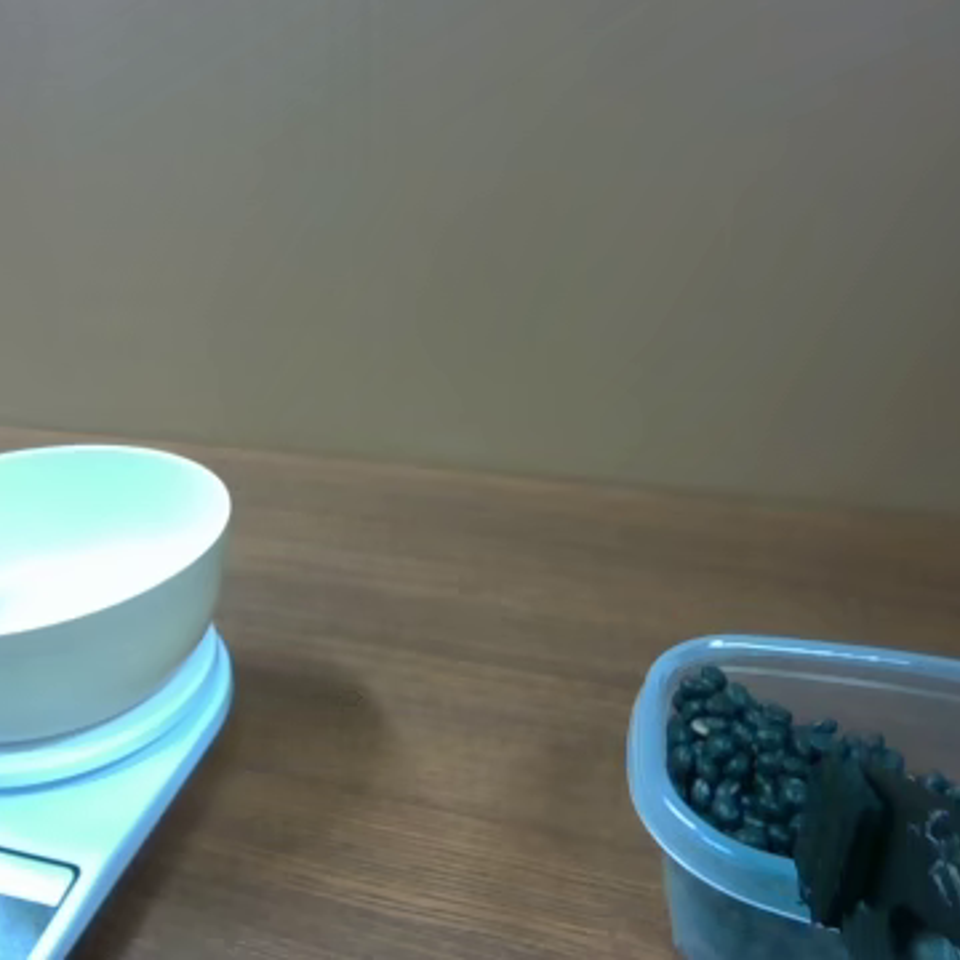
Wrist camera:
Would you say the white scale at (81, 785) is less than 0.17 meters from the gripper's fingertips?
No
Looking at this frame, how far are the fingertips from the white bowl at (4, 588) in m? Round it.
0.36 meters
